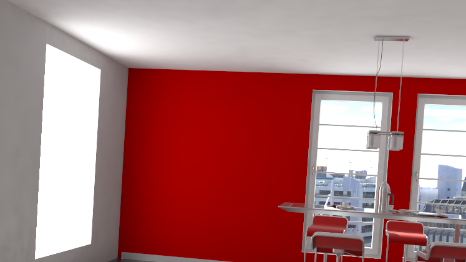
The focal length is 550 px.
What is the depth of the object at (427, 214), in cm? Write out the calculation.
Edge pixels: (415, 213), (441, 215)
Real span ≈ 22.5 cm
Span in pixels = √((441 − 415)² + (215 − 213)²) = 26 px
Depth = focal length × real span ÷ span in pixels = 550 × 22.5 ÷ 26 = 476.0 cm
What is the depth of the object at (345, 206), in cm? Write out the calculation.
Edge pixels: (335, 206), (354, 206)
Real span ≈ 18.5 cm
Span in pixels = 354 − 335 = 19 px
Depth = focal length × real span ÷ span in pixels = 550 × 18.5 ÷ 19 = 535.5 cm
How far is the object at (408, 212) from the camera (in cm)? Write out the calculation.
Edge pixels: (394, 211), (419, 212)
Real span ≈ 22.9 cm
Span in pixels = √((419 − 394)² + (212 − 211)²) = 25 px
Depth = focal length × real span ÷ span in pixels = 550 × 22.9 ÷ 25 = 503.8 cm
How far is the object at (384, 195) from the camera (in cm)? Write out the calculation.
Edge pixels: (385, 181), (384, 212)
Real span ≈ 28.6 cm
Span in pixels = √((385 − 384)² + (212 − 181)²) = 31 px
Depth = focal length × real span ÷ span in pixels = 550 × 28.6 ÷ 31 = 507.4 cm
